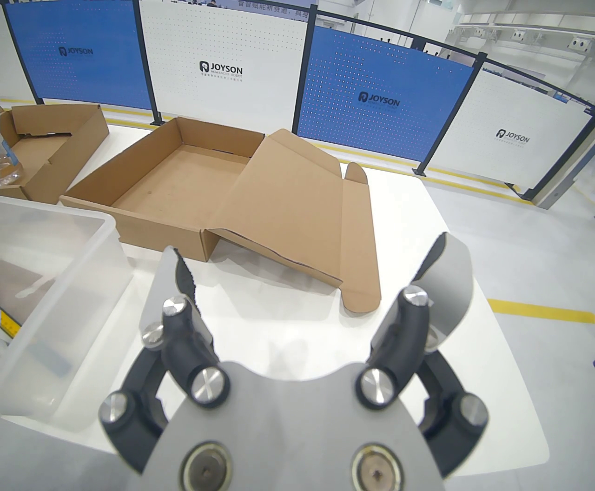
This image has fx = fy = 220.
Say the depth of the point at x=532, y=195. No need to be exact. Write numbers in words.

two hundred forty-four centimetres

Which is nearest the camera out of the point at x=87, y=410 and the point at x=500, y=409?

the point at x=87, y=410

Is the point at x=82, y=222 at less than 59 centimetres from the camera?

yes

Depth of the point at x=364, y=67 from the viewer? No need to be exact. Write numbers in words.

one hundred eighty-nine centimetres

